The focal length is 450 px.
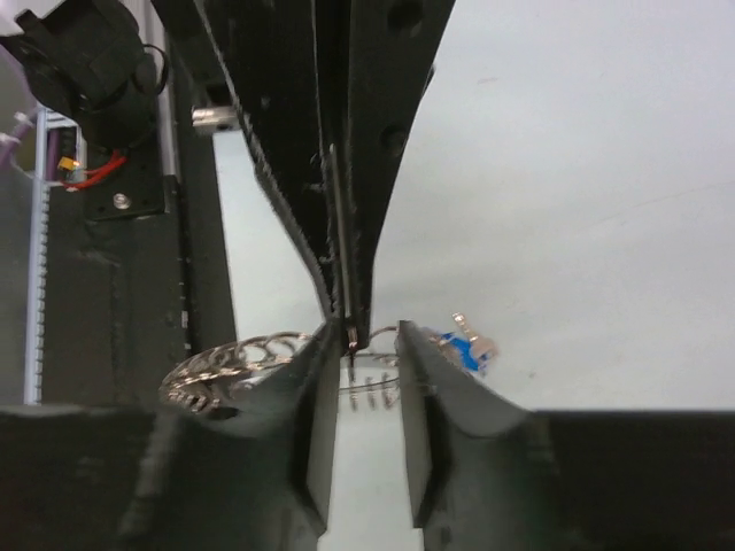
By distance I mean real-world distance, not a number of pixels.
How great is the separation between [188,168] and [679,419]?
483 mm

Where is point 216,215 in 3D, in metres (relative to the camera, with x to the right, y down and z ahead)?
(-0.151, -0.061, 0.433)

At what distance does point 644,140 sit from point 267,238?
0.432m

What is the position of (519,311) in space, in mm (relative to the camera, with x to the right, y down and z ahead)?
(137, 31, 417)

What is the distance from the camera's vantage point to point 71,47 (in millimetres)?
325

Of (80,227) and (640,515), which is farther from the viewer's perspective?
(80,227)

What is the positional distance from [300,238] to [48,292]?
361 mm

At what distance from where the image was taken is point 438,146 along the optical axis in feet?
1.571

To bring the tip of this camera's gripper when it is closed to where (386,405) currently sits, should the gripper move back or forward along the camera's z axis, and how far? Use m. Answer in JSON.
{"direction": "forward", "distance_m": 0.228}

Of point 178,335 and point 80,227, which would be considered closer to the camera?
point 178,335

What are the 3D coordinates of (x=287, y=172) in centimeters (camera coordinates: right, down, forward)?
(-2.3, -2.8, 11.9)

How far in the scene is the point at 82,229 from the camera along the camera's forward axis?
409 millimetres

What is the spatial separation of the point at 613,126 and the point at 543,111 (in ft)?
0.269

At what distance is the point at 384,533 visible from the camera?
1.124ft

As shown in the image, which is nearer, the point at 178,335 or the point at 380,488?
the point at 380,488

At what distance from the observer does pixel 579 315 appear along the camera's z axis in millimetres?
421

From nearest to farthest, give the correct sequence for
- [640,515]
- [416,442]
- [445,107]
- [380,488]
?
[640,515]
[416,442]
[380,488]
[445,107]

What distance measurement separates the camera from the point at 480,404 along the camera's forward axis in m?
0.079

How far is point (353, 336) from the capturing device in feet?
0.526

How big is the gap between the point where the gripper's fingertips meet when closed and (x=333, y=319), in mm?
14

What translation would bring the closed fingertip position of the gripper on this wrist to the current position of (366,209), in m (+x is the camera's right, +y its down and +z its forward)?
(0.000, -0.037, -0.018)

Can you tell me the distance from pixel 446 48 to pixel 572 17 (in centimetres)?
18.1

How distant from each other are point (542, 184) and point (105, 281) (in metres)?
0.435

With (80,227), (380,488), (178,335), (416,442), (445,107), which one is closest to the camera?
(416,442)

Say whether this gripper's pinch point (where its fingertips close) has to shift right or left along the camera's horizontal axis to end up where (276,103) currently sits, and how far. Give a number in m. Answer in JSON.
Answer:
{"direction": "left", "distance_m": 0.021}

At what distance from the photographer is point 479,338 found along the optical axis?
405 mm

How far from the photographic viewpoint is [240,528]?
2.10 inches
